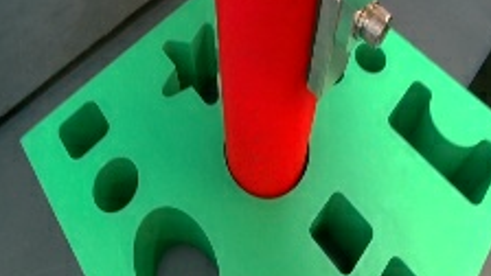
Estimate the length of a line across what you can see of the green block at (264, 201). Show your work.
Real size ≈ 26.8 cm
Edge pixels: (26, 147), (485, 253)
Apparent size = √((485 - 26)² + (253 - 147)²) = 471 px
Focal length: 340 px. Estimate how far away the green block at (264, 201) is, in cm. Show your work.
Distance = focal length · real size / apparent size = 340 · 26.8 / 471 = 19.3 cm
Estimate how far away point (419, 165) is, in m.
0.204
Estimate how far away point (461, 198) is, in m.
0.194
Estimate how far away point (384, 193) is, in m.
0.196
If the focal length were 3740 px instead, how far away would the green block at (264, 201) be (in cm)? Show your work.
Distance = focal length · real size / apparent size = 3740 · 26.8 / 471 = 212.8 cm
